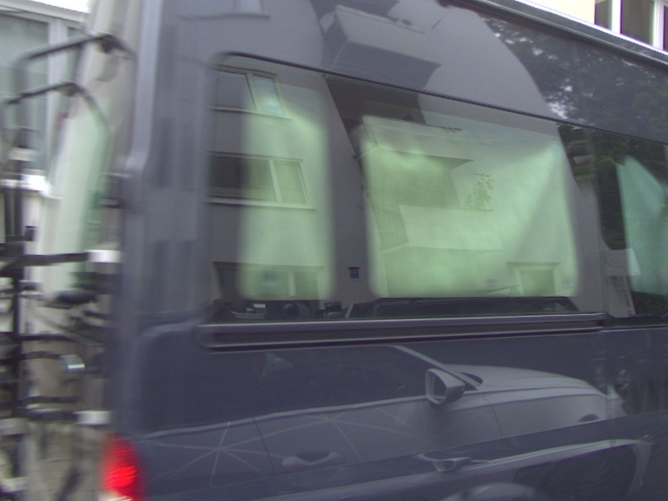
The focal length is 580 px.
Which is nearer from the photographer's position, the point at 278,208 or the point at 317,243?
the point at 278,208

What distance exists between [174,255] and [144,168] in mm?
196

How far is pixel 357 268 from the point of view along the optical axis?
4.84 feet

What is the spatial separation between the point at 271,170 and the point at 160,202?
0.33 metres

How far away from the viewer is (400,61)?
1581 millimetres

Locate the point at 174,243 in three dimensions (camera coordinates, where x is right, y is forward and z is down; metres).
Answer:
(-0.33, 1.15, -0.01)

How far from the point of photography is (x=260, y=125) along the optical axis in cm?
131

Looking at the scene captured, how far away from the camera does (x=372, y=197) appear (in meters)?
1.51

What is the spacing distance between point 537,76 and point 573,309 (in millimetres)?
706

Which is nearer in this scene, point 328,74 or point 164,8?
point 164,8

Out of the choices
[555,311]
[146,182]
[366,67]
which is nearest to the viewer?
[146,182]

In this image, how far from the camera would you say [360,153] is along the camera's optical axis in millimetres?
1390

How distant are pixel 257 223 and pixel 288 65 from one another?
378 millimetres

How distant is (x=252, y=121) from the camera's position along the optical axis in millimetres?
1351

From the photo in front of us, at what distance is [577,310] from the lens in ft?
6.02

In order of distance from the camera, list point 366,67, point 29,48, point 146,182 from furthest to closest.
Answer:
point 366,67
point 29,48
point 146,182

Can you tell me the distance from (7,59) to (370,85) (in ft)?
2.97

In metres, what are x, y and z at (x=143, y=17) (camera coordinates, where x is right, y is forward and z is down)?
(-0.39, 1.16, -0.46)

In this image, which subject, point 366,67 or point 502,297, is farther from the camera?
point 502,297

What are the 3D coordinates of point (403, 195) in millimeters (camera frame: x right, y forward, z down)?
(179, 1536, -138)

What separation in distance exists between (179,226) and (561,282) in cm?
118

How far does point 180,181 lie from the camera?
115cm

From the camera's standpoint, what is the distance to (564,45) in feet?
6.35
